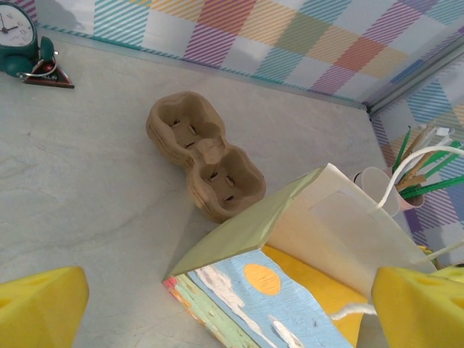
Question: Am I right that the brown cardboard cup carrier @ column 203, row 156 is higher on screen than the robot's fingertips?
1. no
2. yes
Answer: 2

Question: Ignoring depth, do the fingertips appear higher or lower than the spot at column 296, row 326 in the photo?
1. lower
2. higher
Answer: 2

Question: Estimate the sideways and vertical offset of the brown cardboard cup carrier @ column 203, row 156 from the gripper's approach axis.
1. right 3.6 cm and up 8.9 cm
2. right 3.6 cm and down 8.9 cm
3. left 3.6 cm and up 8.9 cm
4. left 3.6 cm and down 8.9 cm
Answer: 4

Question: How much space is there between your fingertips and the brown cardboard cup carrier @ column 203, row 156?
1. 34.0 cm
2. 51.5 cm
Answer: 1

